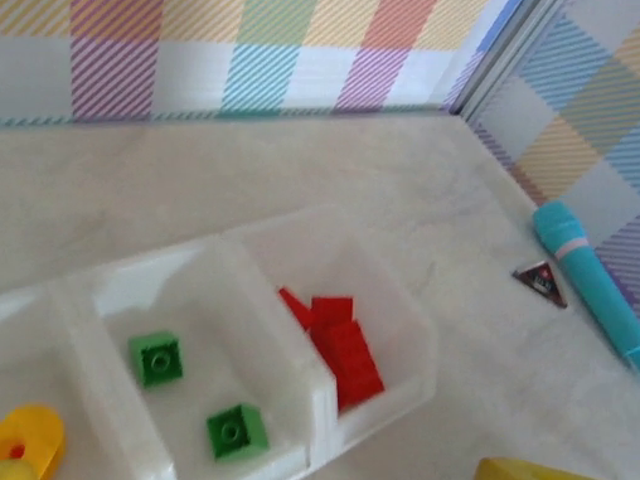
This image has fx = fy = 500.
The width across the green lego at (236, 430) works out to 1.6 inches.
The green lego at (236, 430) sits 13.9 inches from the camera.
